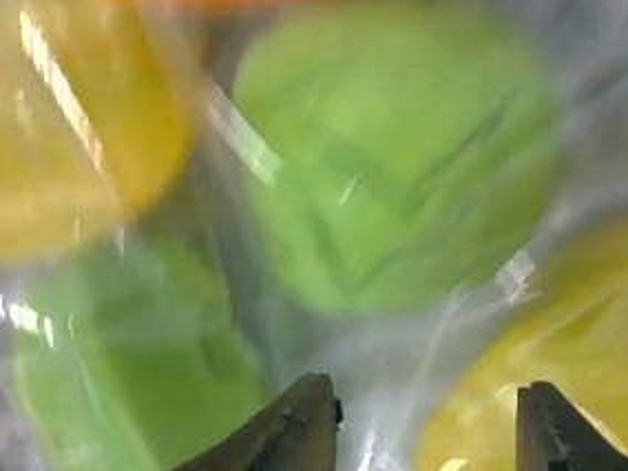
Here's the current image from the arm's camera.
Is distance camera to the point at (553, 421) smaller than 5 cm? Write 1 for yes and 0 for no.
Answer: 0
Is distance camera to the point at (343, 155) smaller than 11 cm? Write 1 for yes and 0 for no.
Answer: 0
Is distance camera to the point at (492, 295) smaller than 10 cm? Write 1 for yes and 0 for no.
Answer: 0
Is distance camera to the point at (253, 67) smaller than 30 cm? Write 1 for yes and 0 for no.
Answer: 1
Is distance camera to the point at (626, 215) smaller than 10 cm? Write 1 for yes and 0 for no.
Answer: 0
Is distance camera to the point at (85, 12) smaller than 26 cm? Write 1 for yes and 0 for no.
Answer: 1
